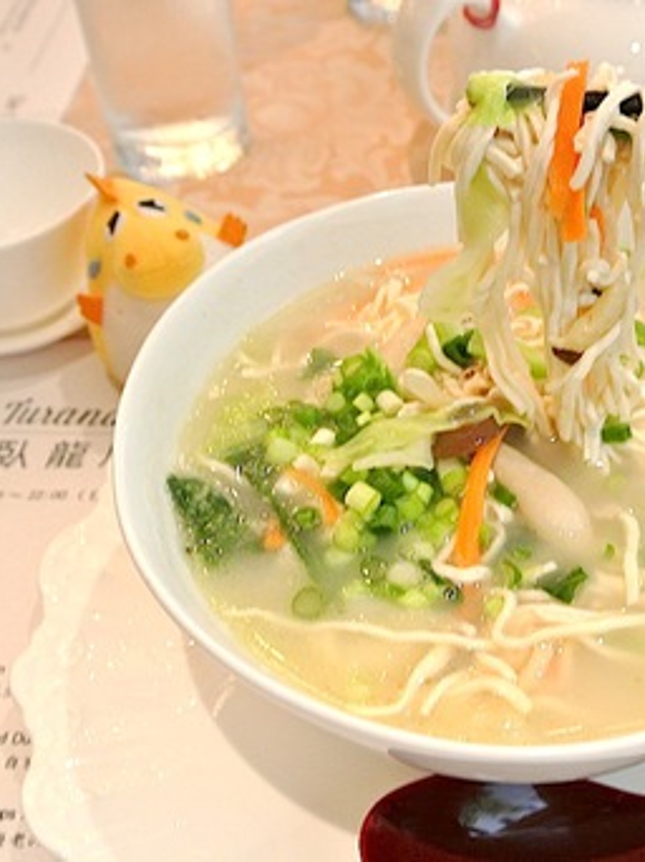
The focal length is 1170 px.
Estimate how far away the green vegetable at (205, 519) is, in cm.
30.6
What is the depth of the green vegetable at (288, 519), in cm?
31.1
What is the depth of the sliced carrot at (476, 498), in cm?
30.2
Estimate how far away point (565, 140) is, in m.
0.28
